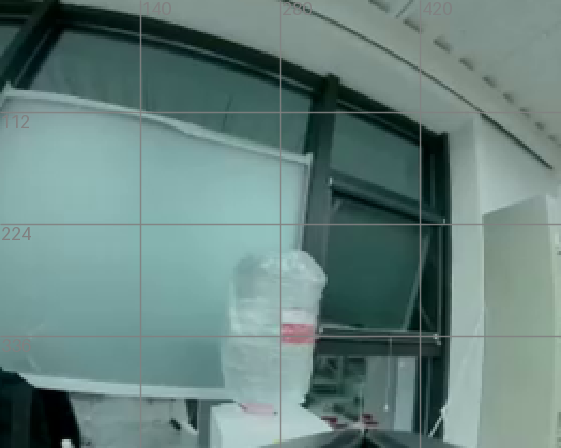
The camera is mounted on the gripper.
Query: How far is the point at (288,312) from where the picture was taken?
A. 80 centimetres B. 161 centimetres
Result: A
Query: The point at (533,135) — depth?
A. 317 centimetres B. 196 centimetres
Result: B
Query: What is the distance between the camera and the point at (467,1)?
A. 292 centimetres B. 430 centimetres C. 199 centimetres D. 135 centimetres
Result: D
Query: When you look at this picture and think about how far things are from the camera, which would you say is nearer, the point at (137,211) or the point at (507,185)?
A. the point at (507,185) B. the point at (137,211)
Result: B
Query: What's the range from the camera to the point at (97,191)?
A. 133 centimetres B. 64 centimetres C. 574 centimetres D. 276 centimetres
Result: A
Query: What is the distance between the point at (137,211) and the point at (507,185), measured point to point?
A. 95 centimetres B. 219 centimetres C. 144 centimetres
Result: B
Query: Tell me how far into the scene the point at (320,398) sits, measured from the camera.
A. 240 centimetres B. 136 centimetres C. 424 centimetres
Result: B
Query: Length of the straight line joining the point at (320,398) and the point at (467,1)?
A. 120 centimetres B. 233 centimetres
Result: B
